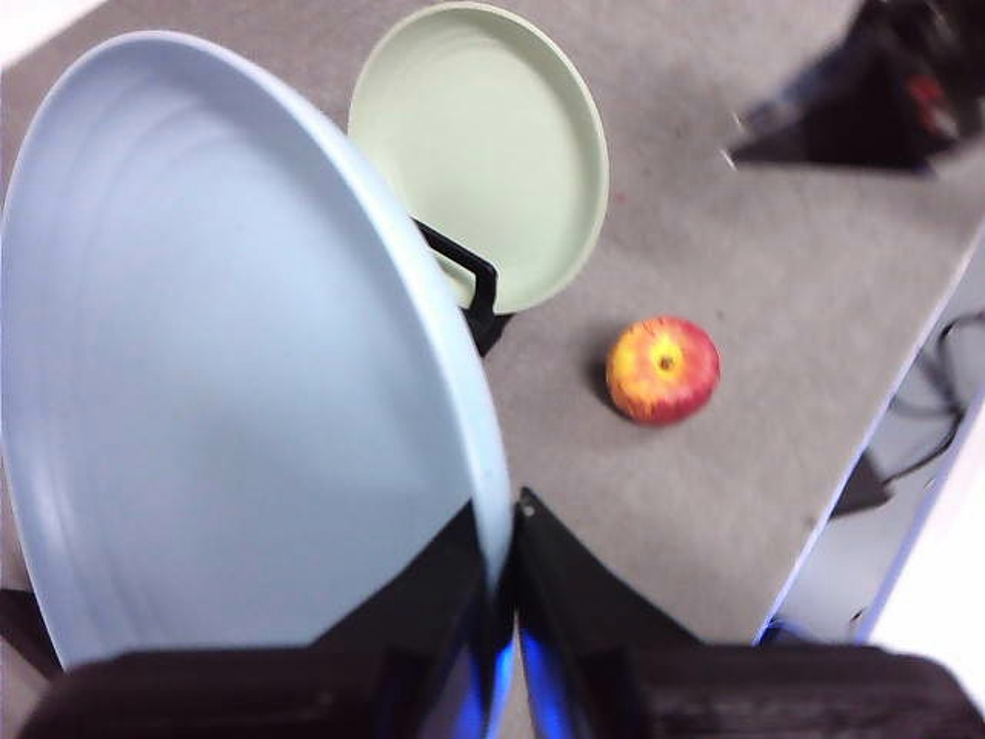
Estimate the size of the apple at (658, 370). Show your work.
Real span ≈ 7.1 cm
Opposite edges: (607, 370), (719, 370)
Span in pixels = 719 - 607 = 112 px
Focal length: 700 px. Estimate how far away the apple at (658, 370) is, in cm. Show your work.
Depth = focal length * real span / span in pixels = 700 * 7.1 / 112 = 44.4 cm
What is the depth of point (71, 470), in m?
0.23
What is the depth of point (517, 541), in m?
0.11
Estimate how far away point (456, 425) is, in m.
0.11
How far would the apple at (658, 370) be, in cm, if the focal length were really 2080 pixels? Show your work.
Depth = focal length * real span / span in pixels = 2080 * 7.1 / 112 = 131.9 cm
